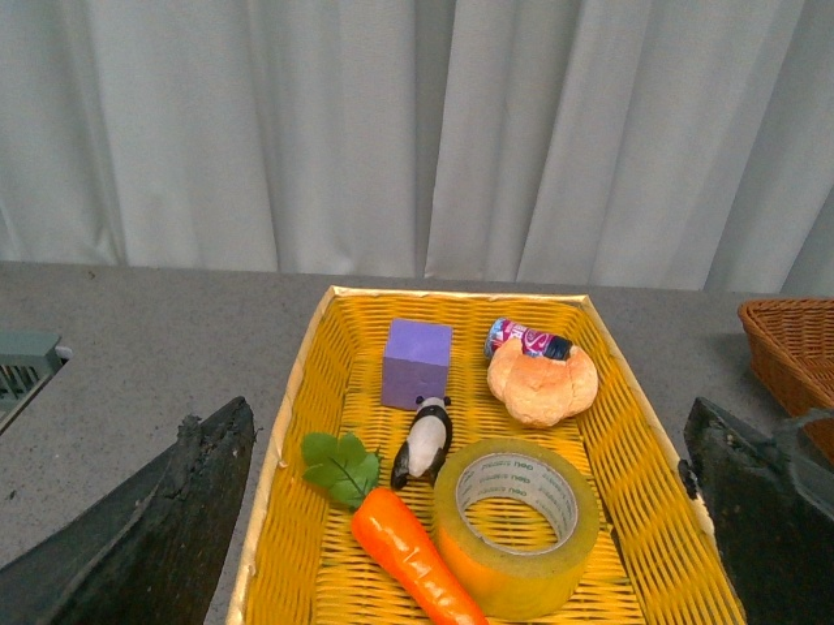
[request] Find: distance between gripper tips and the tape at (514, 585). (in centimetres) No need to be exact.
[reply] Distance is 26 cm.
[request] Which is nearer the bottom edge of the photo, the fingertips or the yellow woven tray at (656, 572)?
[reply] The yellow woven tray at (656, 572) is nearer the bottom of the photo than the fingertips.
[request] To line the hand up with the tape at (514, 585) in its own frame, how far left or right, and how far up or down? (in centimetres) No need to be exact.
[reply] The in-plane displacement from the gripper axis to the tape at (514, 585) amounts to 5 cm to the right and 23 cm down.
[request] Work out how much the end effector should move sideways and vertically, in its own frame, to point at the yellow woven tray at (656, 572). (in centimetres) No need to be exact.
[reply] You'd move 15 cm to the right and 25 cm down.
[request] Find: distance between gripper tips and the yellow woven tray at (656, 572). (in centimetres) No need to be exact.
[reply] Distance is 32 cm.
